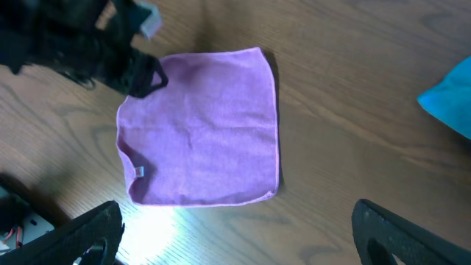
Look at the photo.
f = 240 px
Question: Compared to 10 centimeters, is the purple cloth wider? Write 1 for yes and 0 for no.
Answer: 1

